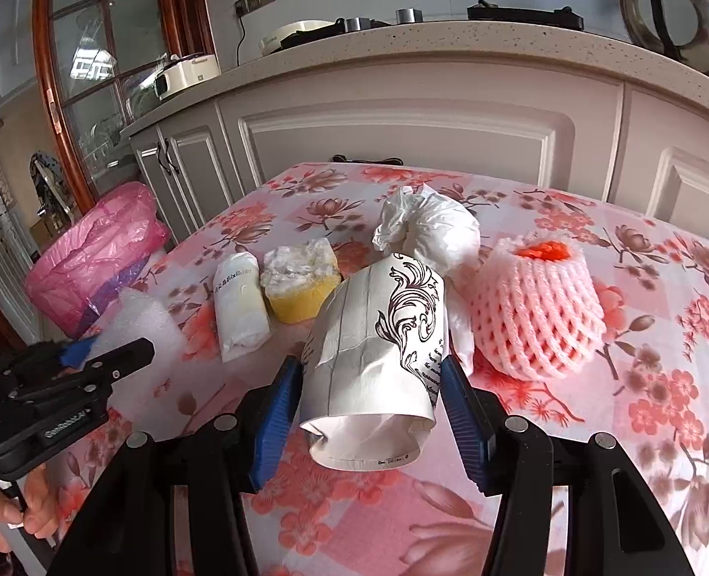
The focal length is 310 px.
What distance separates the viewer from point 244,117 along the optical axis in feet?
1.816

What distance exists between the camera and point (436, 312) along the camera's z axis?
112 mm

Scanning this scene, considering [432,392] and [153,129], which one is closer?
[432,392]

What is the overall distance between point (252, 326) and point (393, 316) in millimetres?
121

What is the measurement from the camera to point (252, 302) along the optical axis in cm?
20.6

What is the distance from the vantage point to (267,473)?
0.230 feet

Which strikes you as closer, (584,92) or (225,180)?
(584,92)

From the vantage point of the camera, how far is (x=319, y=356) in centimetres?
10.4

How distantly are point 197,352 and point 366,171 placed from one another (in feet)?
1.069

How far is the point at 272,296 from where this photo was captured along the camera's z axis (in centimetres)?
20.7

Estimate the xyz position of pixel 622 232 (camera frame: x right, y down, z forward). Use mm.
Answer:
(276, -58, 233)

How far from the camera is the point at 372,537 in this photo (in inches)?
4.28

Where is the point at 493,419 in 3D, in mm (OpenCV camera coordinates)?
(38, 36, 75)

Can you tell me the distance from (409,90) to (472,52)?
4.32 inches

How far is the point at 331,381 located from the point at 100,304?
1.155ft

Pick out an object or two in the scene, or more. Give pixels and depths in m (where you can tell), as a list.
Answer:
- knotted white plastic bag (434, 230): 0.182 m
- pink foam fruit net (536, 317)
- yellow sponge (301, 281): 0.209 m
- crushed white paper cup (376, 357): 0.094 m

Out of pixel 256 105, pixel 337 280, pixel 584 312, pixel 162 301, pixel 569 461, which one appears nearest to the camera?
pixel 569 461

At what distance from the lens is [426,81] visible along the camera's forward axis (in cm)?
33.4
